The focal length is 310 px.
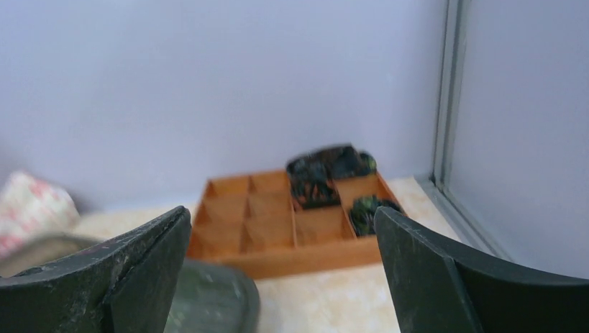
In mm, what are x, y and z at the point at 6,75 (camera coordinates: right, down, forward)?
(-546, -173, 584)

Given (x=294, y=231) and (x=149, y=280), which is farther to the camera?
(x=294, y=231)

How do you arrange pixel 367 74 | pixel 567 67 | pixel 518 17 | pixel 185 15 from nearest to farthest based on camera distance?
pixel 567 67 < pixel 518 17 < pixel 185 15 < pixel 367 74

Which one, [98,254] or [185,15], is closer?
[98,254]

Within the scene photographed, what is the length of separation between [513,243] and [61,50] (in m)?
0.837

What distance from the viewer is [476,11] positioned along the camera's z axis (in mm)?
490

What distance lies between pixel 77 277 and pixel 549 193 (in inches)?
19.25

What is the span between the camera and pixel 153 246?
107mm

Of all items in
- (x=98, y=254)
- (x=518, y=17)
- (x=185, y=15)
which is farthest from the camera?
(x=185, y=15)

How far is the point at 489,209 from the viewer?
0.525 metres

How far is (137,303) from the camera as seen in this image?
96 millimetres

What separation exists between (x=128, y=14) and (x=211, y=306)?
508 mm

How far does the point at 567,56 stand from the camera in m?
0.341

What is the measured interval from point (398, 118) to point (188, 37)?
43.6 cm

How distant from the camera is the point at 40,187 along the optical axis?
643 mm

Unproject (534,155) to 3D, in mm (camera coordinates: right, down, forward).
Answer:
(315, -14, 405)

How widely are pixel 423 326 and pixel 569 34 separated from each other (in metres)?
0.399

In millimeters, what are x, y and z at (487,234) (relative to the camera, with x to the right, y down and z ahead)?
(327, 114, 521)

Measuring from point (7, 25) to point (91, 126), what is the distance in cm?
20.9

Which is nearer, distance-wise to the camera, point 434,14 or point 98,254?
point 98,254

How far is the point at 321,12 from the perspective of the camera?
55.3 cm

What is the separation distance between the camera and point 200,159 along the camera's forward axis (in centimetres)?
66.8

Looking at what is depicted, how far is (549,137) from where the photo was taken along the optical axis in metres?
0.378
